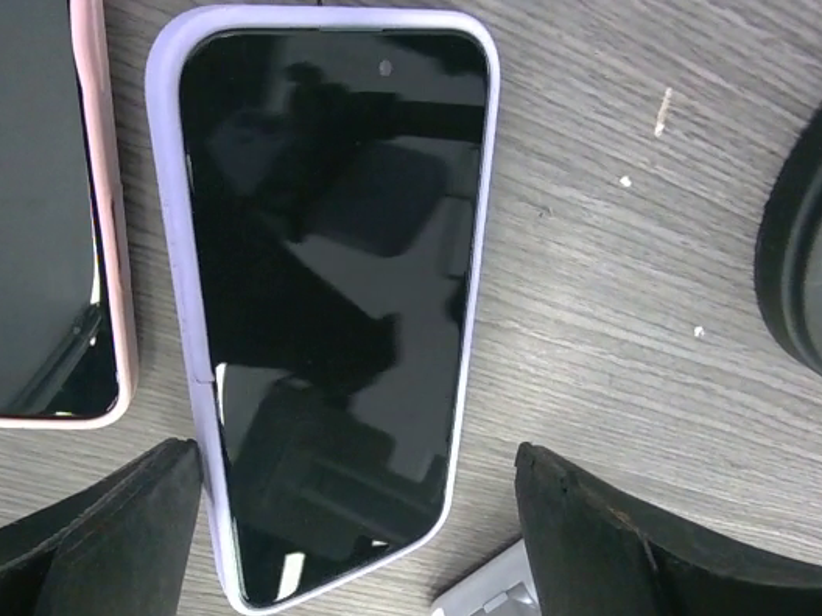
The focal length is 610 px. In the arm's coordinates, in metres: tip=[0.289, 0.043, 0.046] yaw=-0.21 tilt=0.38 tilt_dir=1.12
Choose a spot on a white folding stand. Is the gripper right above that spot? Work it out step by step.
White folding stand: pixel (486, 615)
Going straight down, the gripper lands at: (353, 421)
Offset right in the picture ≈ 0.045 m
Offset up in the picture ≈ -0.086 m
Picture right, in the arm's axes = (cos(yaw), sin(yaw)) = (cos(-0.21), sin(-0.21)) = (0.978, -0.208)
Picture up, in the arm's axes = (-sin(yaw), cos(yaw)) = (0.208, 0.978)
Move = offset right × picture right + offset up × picture up = 0.045 × (0.978, -0.208) + (-0.086) × (0.208, 0.978) = (0.026, -0.093) m
Target = tip + move = (0.289, 0.043) + (0.026, -0.093) = (0.315, -0.050) m
Length of the move = √(0.026² + (-0.093)²) = 0.097 m
Lined up (within 0.02 m)? 0.097 ≥ 0.02, so no
